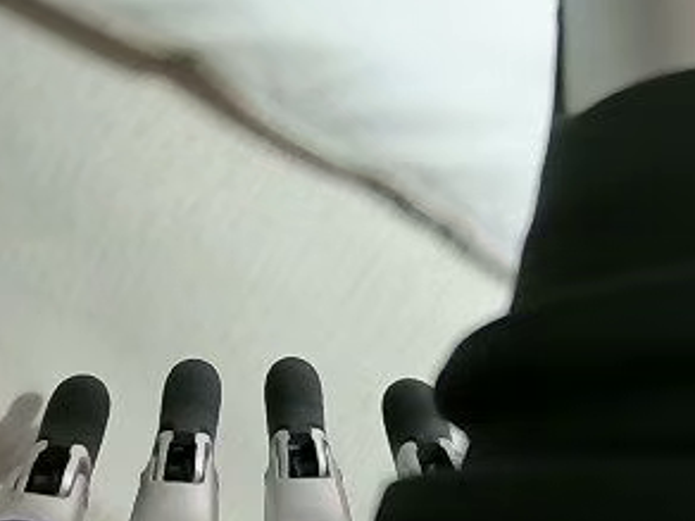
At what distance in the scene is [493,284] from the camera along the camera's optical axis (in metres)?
0.375

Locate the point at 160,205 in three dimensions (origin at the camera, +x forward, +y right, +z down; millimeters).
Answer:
(331, -87, -26)

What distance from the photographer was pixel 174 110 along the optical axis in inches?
12.84

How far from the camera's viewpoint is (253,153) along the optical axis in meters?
0.337

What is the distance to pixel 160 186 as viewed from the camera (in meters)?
0.330

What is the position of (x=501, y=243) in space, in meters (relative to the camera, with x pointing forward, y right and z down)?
(0.377, 0.074, -0.009)

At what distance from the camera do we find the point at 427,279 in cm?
36.5

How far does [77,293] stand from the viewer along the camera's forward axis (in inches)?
12.92

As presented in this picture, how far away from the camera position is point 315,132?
34.4 centimetres

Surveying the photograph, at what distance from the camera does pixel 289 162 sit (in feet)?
1.122

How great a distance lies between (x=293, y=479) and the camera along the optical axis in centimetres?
13.4

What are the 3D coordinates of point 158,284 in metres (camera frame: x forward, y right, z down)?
(0.336, -0.089, 0.011)

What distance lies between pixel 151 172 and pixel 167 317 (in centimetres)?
6.9
